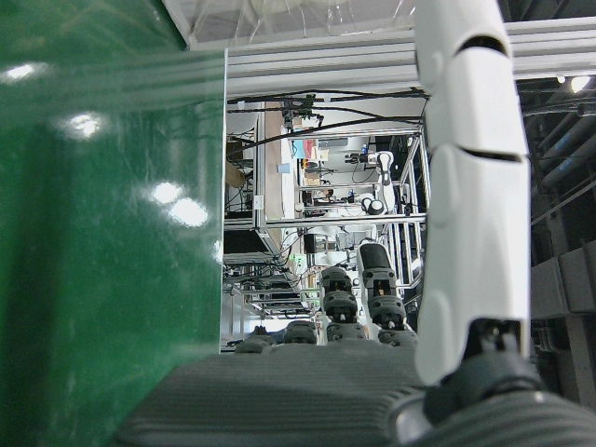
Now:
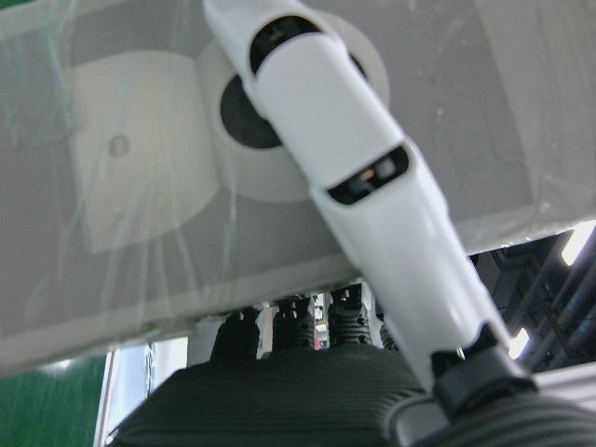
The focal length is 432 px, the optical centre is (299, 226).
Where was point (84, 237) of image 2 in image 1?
out of view
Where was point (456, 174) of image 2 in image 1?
out of view
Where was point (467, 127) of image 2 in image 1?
out of view
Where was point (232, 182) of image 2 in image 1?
out of view
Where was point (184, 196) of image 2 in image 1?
out of view
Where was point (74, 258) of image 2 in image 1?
out of view
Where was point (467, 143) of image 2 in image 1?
out of view
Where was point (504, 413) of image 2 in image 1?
on the gripper
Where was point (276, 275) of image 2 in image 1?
out of view
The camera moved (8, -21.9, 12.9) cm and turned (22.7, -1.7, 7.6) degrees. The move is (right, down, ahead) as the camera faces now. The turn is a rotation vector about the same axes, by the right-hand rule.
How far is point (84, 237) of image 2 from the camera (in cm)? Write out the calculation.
In image 1: out of view, so can't triangulate
Depth by eye ≈ 17.4 cm
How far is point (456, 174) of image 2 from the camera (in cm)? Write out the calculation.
In image 1: out of view, so can't triangulate
Depth by eye ≈ 16.6 cm
